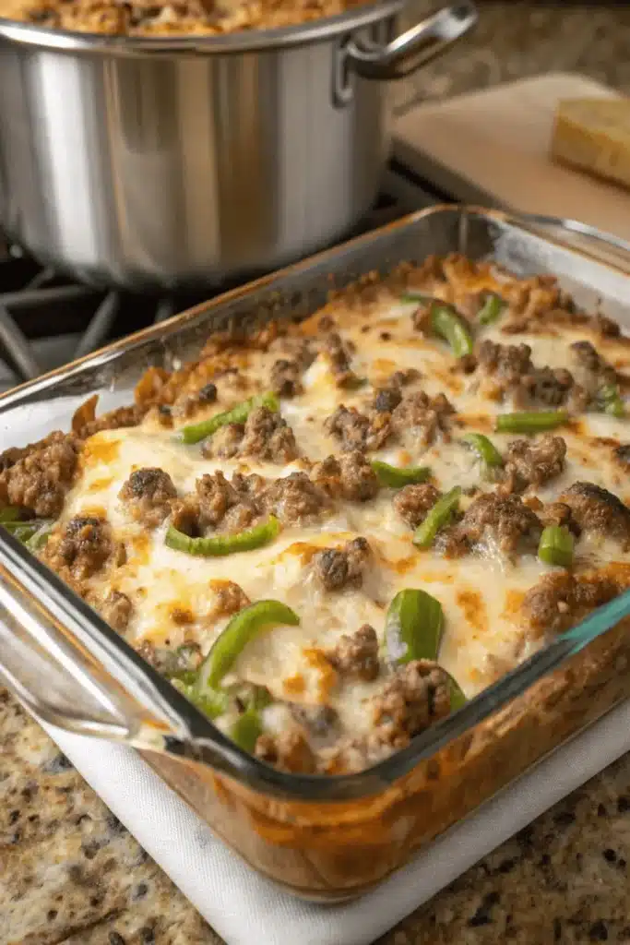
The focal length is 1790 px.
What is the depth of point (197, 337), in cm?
94.7
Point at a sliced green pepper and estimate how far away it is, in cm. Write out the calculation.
Position in the image: (224, 541)
Edges: (167, 546), (277, 534)
Span in pixels = √((277 - 167)² + (546 - 534)²) = 111 px
Physical span ≈ 5.0 cm
Depth = focal length × physical span / span in pixels = 1790 × 5.0 / 111 = 80.6 cm
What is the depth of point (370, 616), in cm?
77.9
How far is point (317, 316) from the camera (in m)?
0.995
